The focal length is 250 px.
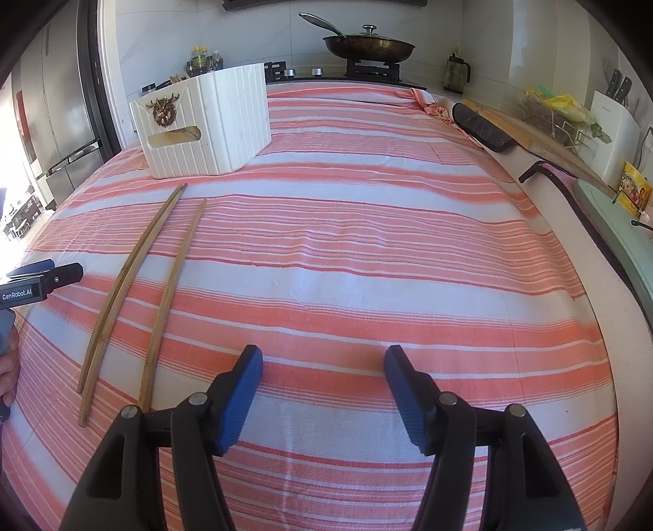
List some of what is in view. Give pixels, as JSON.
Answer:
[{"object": "lidded pan", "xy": [367, 45]}]

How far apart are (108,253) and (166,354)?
0.154 metres

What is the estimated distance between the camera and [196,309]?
140 millimetres

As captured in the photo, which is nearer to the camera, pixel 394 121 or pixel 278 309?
pixel 278 309

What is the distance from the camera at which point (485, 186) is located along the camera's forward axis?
0.221 metres

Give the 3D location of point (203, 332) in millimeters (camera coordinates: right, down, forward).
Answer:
(-68, 29, 131)

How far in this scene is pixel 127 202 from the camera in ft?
0.785

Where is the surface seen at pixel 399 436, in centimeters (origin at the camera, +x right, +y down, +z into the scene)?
(3.5, 7.0, 9.5)

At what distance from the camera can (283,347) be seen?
126 millimetres

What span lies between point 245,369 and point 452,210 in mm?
209

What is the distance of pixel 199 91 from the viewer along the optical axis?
17.4 cm

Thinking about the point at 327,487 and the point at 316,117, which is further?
the point at 316,117

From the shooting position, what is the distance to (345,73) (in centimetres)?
65.5

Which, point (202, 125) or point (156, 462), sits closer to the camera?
point (156, 462)

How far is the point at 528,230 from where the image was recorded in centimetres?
17.2

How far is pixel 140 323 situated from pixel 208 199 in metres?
0.140

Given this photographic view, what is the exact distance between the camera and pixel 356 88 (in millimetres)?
478

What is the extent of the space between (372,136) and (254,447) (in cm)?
38.0
